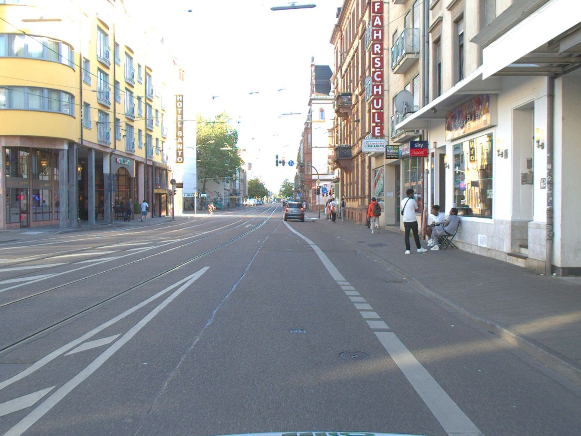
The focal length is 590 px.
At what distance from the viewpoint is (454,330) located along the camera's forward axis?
24.6ft

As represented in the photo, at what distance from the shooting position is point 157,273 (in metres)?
13.2

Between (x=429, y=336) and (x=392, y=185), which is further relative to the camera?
(x=392, y=185)

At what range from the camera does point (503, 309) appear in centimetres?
854

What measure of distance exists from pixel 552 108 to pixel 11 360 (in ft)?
33.0

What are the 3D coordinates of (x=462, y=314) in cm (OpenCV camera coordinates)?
(254, 136, 866)

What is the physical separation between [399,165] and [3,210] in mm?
21895

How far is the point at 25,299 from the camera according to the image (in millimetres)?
9508

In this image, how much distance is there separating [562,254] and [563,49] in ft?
13.9

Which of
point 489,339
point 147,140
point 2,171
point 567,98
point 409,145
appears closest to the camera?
point 489,339

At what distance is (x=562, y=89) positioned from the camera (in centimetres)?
1104

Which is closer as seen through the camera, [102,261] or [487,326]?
[487,326]

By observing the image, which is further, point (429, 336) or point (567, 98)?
point (567, 98)

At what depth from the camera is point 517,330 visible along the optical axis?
7043 millimetres

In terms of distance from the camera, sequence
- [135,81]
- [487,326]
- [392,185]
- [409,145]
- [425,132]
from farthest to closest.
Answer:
[135,81] → [392,185] → [409,145] → [425,132] → [487,326]

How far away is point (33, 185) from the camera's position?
3682 centimetres

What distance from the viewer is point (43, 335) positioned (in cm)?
708

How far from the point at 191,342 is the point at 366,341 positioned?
199 cm

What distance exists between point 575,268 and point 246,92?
15517mm

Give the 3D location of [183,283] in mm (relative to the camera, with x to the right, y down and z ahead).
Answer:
(-2056, 1203, 11315)

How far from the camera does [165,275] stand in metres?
12.7

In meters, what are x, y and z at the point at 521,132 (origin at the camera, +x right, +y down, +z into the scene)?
(5.32, -1.88, 13.43)

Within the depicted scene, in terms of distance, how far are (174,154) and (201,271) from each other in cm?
5608
